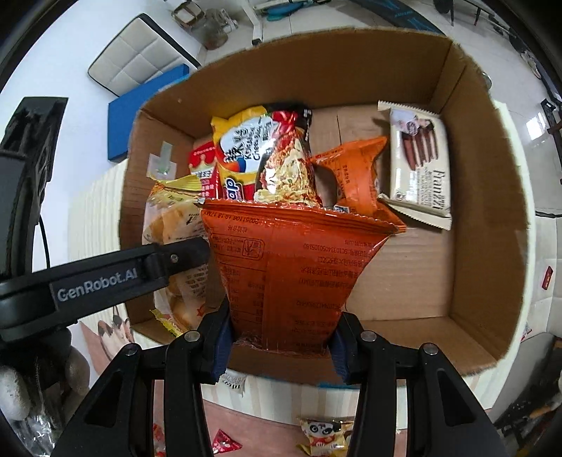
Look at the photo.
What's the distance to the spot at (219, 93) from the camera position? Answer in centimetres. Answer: 18.1 centimetres
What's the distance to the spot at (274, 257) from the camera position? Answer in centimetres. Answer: 7.6 centimetres
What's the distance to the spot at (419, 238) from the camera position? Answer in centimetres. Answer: 17.5 centimetres
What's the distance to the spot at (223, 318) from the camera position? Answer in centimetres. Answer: 8.8 centimetres
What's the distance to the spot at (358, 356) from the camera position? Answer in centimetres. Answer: 6.8 centimetres
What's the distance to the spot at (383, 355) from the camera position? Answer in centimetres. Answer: 6.2 centimetres
